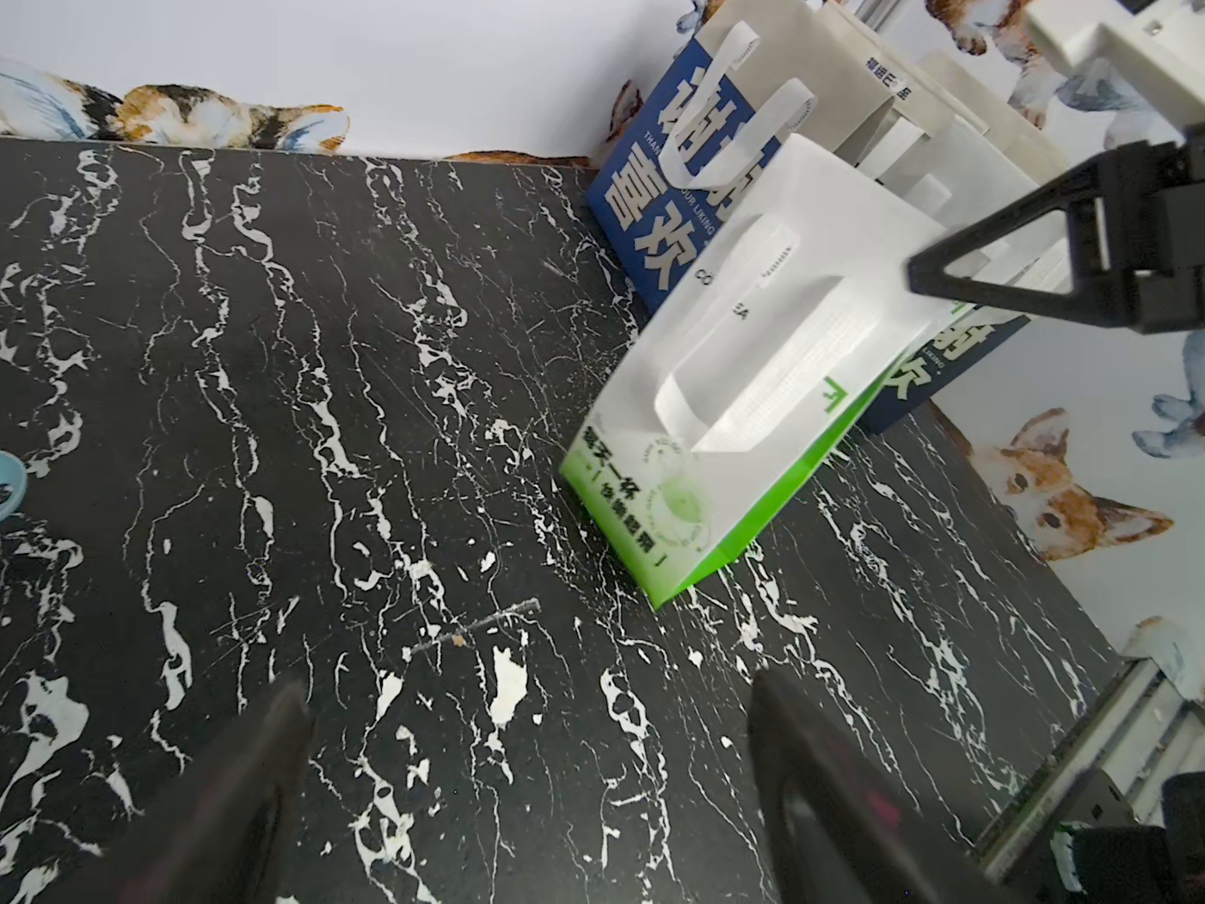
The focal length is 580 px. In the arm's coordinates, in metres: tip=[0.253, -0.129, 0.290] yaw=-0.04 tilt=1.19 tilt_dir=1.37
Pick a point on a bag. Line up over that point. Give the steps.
Bag: pixel (762, 357)
Where the gripper would land: (336, 827)
Offset right in the image ≈ 0.161 m
Offset up in the image ≈ 0.184 m
Image right, in the arm's axes = (cos(yaw), sin(yaw)) = (cos(-0.04), sin(-0.04)) = (0.999, -0.040)
Image up, in the arm's axes = (-sin(yaw), cos(yaw)) = (0.040, 0.999)
Move = offset right × image right + offset up × image up = 0.161 × (0.999, -0.040) + 0.184 × (0.040, 0.999) = (0.168, 0.177) m
New position = tip + move = (0.253, -0.129) + (0.168, 0.177) = (0.421, 0.048) m
Length of the move = √(0.168² + 0.177²) = 0.244 m
Already lined up (within 0.02 m)? 0.244 ≥ 0.02, so no
